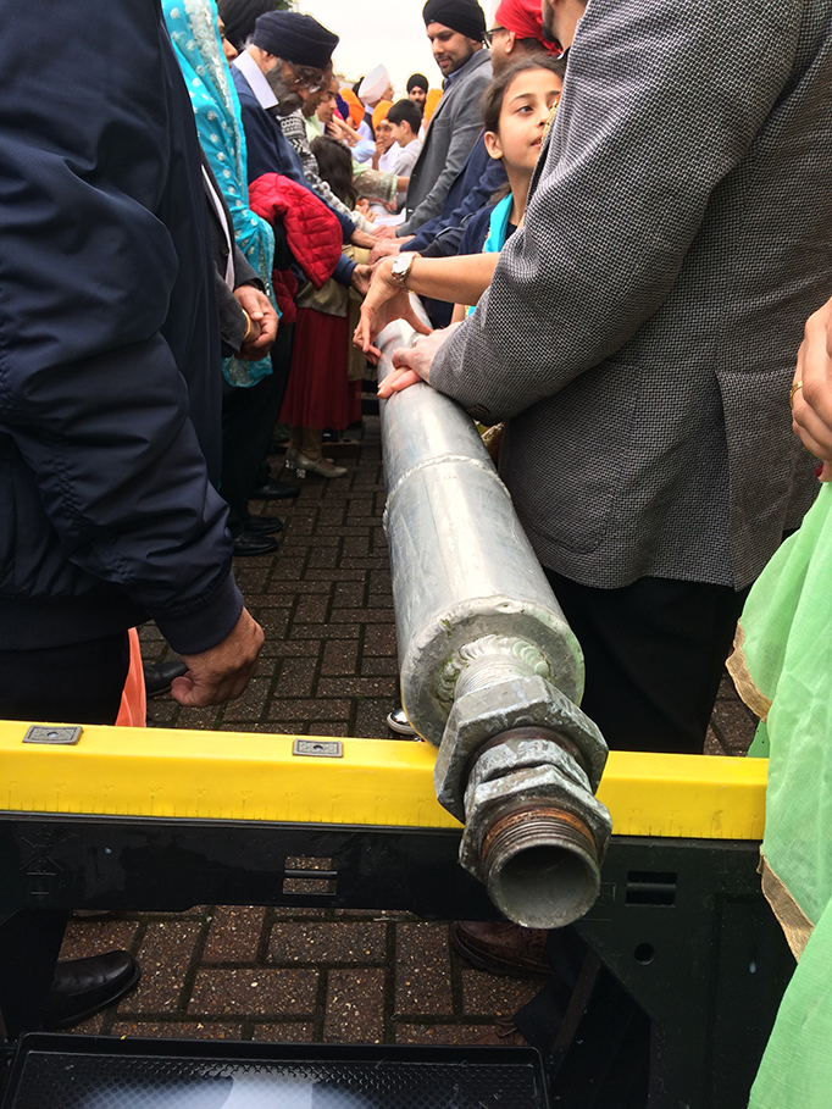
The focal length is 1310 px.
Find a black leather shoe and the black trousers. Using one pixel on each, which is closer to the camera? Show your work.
Black leather shoe: at (88, 988), depth ≈ 197.6 cm
Black trousers: at (251, 428), depth ≈ 350.5 cm
Compare the depths: 197.6 < 350.5
Answer: black leather shoe
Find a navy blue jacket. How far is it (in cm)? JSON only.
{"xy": [279, 159], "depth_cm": 351.2}
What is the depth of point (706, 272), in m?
1.538
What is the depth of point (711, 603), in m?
1.680
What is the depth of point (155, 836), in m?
1.346
